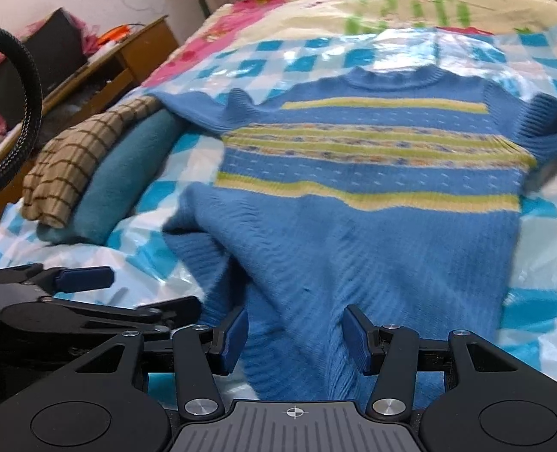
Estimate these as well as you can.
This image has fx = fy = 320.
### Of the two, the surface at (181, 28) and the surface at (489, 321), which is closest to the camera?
Going with the surface at (489, 321).

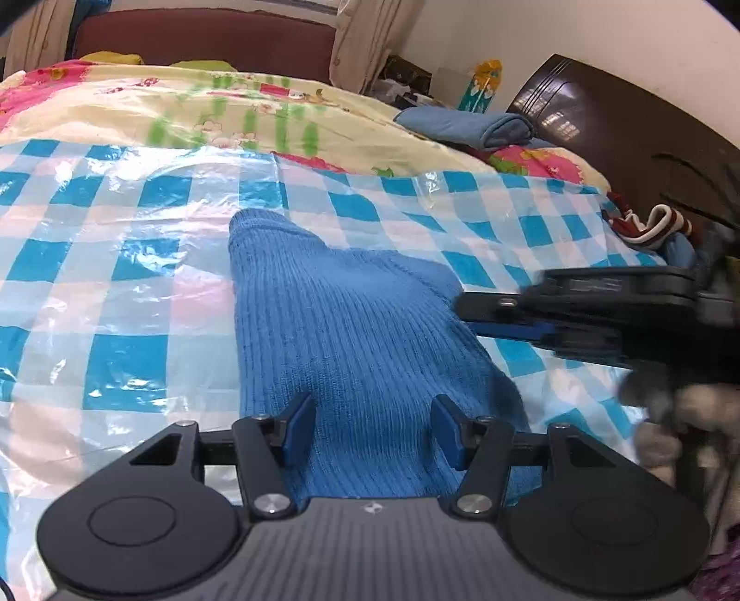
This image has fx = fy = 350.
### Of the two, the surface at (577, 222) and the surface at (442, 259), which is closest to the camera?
Going with the surface at (442, 259).

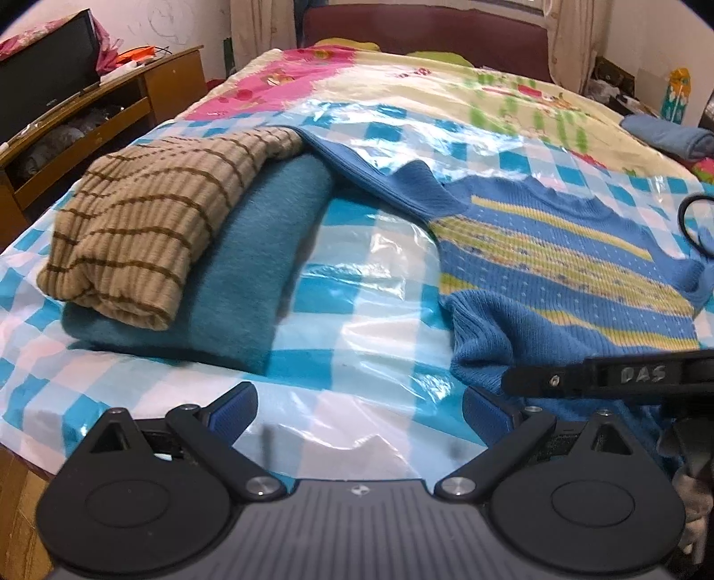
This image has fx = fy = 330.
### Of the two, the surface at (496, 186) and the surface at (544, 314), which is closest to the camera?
Going with the surface at (544, 314).

